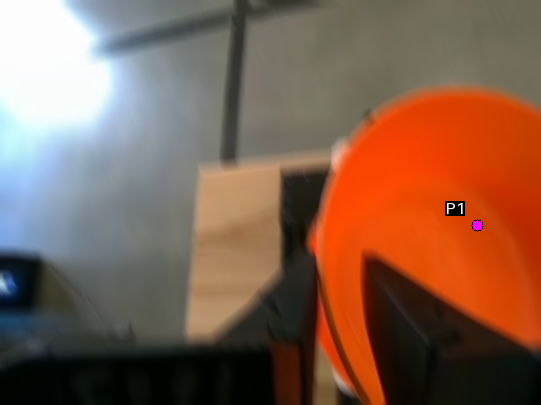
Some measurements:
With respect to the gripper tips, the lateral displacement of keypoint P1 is 2.4 inches right.
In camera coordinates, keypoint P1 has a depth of 6.1 inches.
